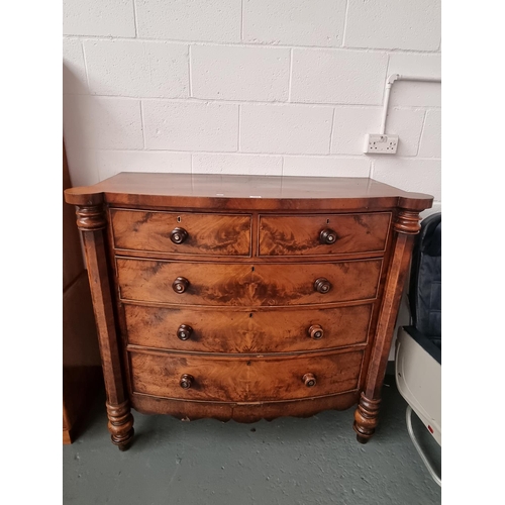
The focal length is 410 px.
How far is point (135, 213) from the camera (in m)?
1.409
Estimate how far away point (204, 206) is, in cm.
137.3
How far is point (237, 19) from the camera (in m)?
1.724
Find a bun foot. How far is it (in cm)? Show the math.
Location: (366, 418)
Endpoints: (362, 442), (369, 400)
Size in pixels = sqrt((369 - 362)^2 + (442 - 400)^2) = 43 px
Physical size: about 18.1 cm
Depth = focal length * physical size / size in pixels = 410 * 18.1 / 43 = 172.6 cm
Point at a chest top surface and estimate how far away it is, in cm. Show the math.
Location: (246, 193)
Endpoints: (68, 190), (431, 199)
Size in pixels = sqrt((431 - 68)^2 + (199 - 190)^2) = 363 px
Physical size: about 128.0 cm
Depth = focal length * physical size / size in pixels = 410 * 128.0 / 363 = 144.6 cm
